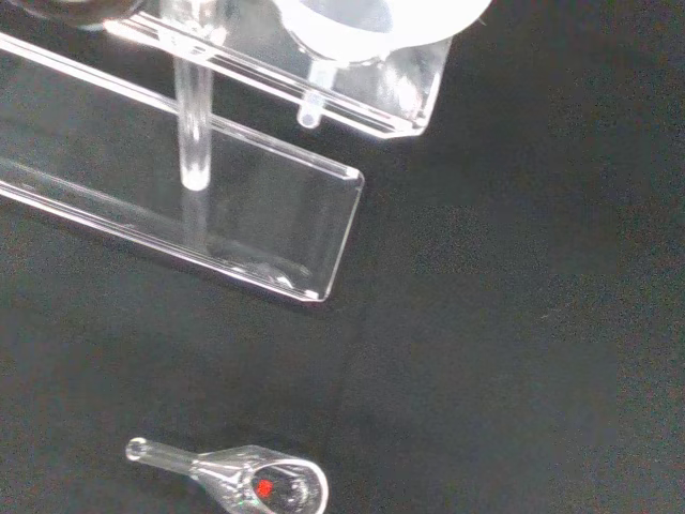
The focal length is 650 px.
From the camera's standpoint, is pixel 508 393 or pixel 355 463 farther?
pixel 508 393

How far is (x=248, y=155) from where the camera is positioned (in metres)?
0.42

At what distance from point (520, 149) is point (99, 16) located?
1.095ft

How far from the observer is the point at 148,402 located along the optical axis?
36.3cm

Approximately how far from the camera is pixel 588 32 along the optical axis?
0.53 metres

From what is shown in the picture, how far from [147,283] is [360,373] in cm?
13.7

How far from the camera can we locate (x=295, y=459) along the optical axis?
1.169 ft

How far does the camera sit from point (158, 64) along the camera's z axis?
1.416 ft

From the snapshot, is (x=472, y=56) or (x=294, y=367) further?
(x=472, y=56)

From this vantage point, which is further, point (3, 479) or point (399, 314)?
point (399, 314)

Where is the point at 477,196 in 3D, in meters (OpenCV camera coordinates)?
(0.092, -0.043, 0.455)

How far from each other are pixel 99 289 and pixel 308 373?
0.13 m

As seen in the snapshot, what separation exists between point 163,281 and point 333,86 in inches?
7.76

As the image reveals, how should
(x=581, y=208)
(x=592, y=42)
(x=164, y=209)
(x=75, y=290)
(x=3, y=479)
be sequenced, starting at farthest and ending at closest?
1. (x=592, y=42)
2. (x=581, y=208)
3. (x=164, y=209)
4. (x=75, y=290)
5. (x=3, y=479)

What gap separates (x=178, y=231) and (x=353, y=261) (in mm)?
110

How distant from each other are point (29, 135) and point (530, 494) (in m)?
0.37

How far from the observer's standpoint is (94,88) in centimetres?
41.5

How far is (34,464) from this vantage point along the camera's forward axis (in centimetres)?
34.0

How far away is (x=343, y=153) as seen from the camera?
0.44 metres

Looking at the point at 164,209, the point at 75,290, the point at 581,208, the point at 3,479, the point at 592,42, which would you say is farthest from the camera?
the point at 592,42

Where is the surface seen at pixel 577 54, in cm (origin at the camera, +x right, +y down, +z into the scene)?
(18.2, -16.1, 51.9)

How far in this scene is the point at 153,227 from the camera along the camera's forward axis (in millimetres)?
395

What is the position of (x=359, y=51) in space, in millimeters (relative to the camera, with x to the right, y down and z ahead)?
(5, -74, 235)
